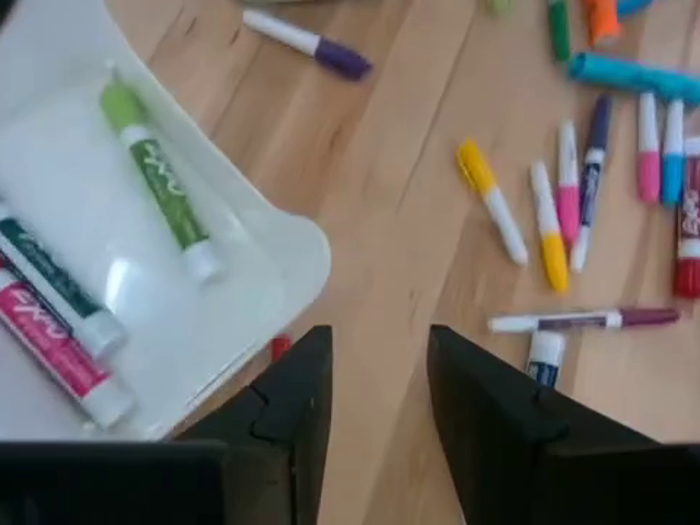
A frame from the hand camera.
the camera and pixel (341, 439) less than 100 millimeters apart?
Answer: No.
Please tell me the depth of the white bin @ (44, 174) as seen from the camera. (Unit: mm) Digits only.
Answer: 248
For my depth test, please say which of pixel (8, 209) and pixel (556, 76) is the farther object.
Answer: pixel (556, 76)
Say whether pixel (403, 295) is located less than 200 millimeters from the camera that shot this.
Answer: No.
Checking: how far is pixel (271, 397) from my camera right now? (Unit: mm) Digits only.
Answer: 70
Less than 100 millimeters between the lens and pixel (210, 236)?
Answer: No.
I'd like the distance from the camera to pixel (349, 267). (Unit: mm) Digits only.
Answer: 279
